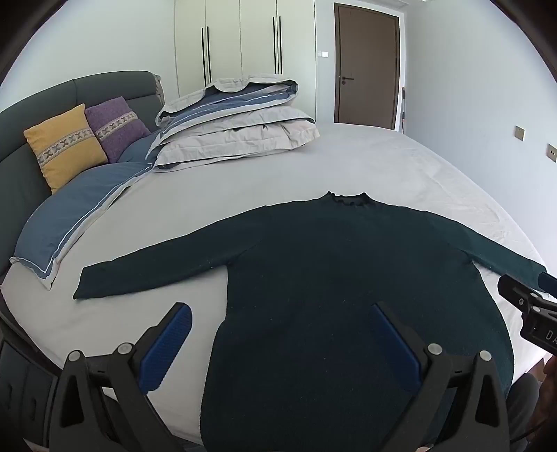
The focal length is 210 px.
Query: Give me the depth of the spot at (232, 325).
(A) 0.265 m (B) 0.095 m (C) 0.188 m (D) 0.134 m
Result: (A)
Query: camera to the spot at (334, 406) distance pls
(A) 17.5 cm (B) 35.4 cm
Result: (A)
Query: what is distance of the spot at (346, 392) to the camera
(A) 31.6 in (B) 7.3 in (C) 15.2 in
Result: (B)
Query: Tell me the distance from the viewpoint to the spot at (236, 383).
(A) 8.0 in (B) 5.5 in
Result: (A)
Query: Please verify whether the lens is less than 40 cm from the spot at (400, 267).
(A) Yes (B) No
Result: (A)
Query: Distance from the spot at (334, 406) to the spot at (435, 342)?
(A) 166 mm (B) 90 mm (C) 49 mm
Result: (A)
